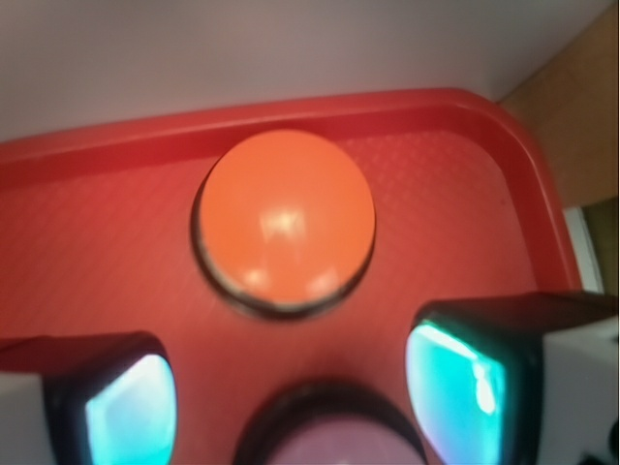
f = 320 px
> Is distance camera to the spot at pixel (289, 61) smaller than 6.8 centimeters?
no
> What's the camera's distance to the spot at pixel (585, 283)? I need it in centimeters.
around 18.0 centimeters
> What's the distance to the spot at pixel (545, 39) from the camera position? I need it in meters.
around 0.139 meters
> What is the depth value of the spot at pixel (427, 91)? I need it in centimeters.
around 17.0 centimeters
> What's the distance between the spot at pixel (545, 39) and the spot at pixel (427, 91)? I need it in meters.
around 0.061 meters
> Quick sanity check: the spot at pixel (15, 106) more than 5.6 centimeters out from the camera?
yes
